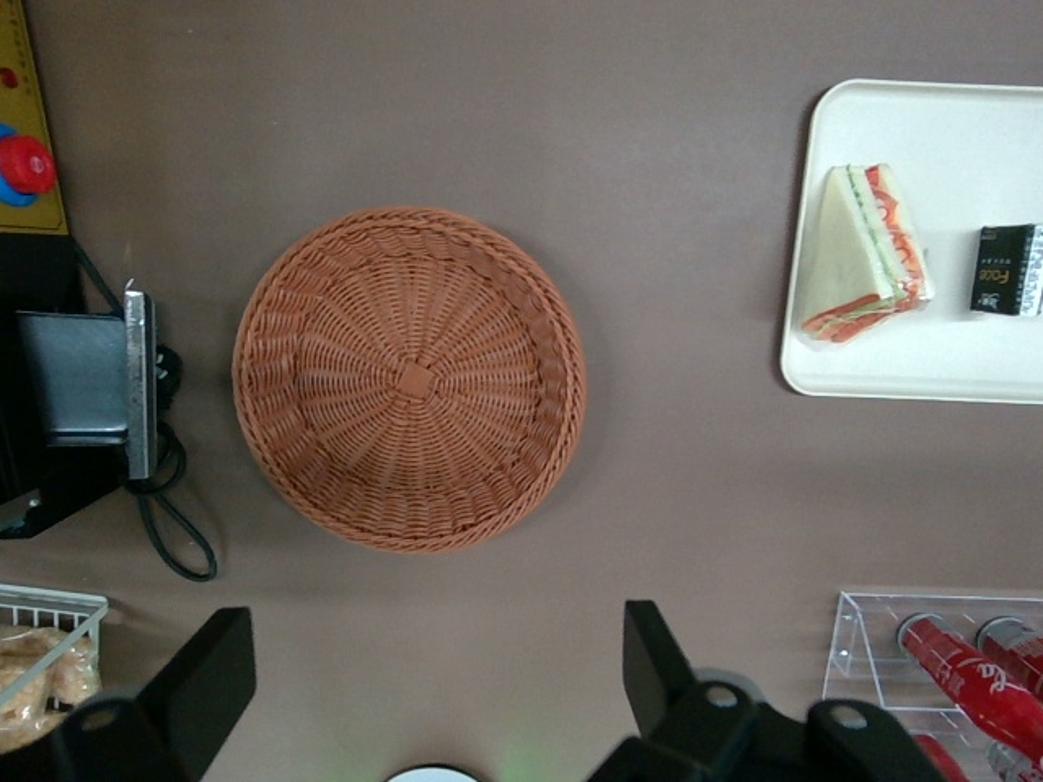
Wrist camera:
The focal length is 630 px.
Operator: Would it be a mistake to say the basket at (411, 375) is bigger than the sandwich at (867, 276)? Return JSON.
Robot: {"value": "no"}
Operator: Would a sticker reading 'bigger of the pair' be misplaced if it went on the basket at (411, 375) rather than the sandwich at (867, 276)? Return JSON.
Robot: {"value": "no"}
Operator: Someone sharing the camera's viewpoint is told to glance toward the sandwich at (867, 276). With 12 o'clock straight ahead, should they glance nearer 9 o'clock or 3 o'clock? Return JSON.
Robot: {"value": "3 o'clock"}
